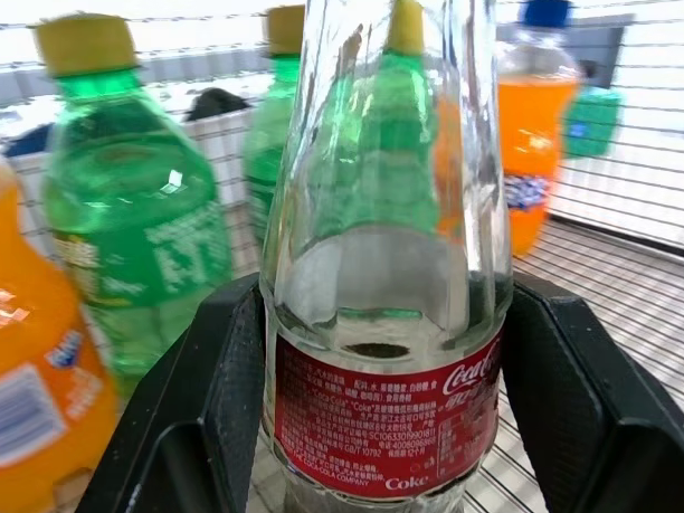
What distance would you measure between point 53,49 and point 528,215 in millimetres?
252

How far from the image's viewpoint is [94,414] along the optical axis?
15.0 centimetres

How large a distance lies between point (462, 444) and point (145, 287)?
11.3 centimetres

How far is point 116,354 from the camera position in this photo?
16.2 centimetres

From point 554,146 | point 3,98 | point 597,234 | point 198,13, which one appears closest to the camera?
point 554,146

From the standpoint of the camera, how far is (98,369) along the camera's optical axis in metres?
0.154

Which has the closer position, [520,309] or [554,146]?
[520,309]

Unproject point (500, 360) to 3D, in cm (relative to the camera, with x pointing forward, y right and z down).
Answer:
(8.4, 3.0, 2.0)

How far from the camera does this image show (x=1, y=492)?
0.137 m

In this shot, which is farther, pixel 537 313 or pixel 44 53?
pixel 44 53

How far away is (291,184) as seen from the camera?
0.082 metres

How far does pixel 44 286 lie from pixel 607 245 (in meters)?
0.352

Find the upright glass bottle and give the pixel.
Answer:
[382, 321]

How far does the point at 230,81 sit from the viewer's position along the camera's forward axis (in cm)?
59.9

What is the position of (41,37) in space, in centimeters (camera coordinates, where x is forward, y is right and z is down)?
(13.1, -9.0, -6.6)

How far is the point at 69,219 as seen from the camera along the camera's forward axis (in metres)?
0.138

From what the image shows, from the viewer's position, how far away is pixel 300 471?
0.088 meters

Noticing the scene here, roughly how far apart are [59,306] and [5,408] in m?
0.032
